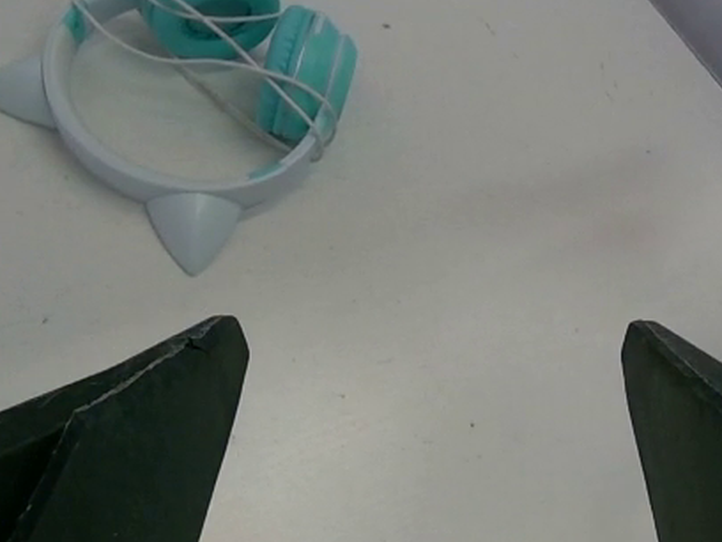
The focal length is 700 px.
Query: Does the headphones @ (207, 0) lie within pixel columns width / 2 to width?
1) yes 2) no
Result: 2
Query: If the photo were read like a map with north at the top, which of the pale pointed ear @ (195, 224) or the headphones would be further south?
1) the pale pointed ear 2) the headphones
Result: 1
Query: Reading the image line by line, starting at the top like a page of text, which of the pale pointed ear or the headphones comes later?
1) the headphones 2) the pale pointed ear
Result: 2
Query: Sharing only one half of the picture, right or left, which half would mostly leave out the headphones?
1) left 2) right
Result: 2
